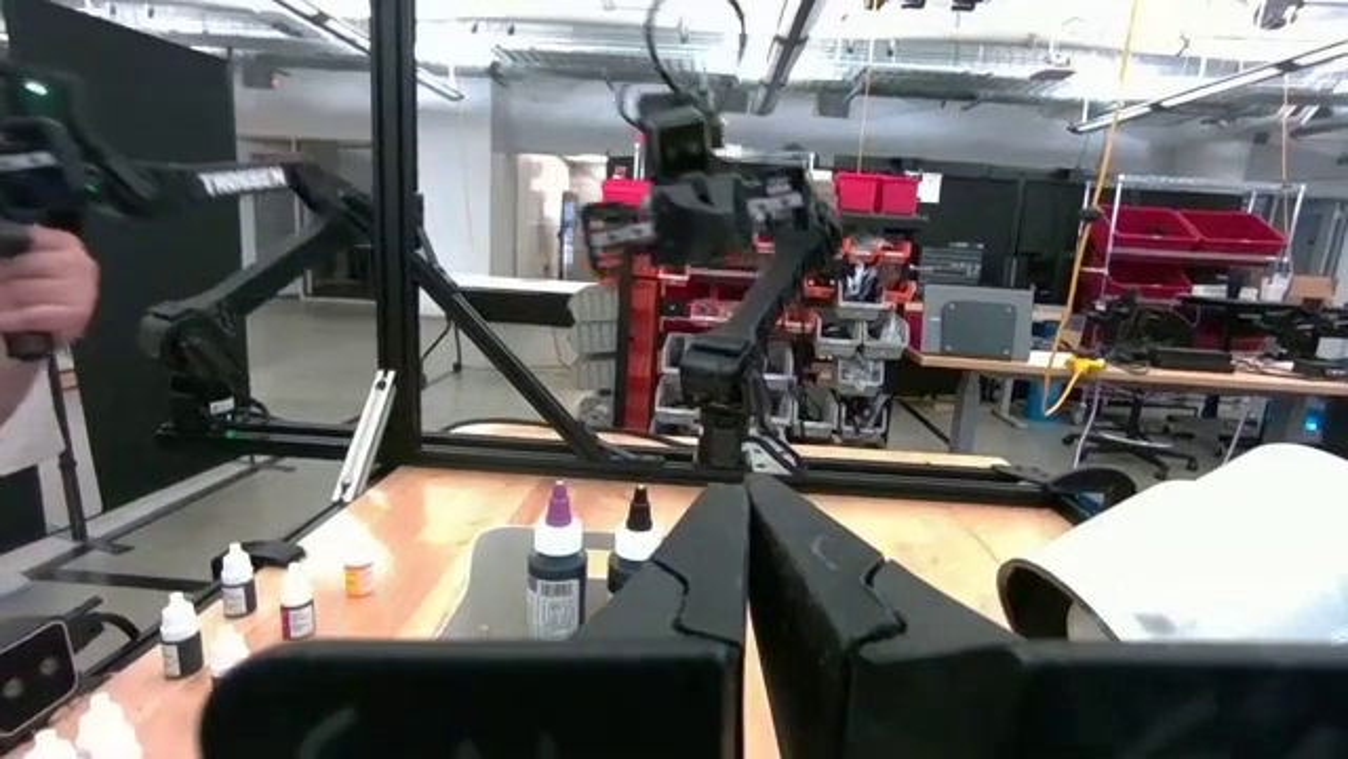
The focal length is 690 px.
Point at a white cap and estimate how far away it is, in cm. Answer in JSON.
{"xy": [236, 568], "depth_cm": 44.9}
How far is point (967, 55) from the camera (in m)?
4.41
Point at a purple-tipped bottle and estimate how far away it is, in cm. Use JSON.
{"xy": [559, 561], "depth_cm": 38.6}
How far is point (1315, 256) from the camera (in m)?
4.11
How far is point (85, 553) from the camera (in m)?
2.15
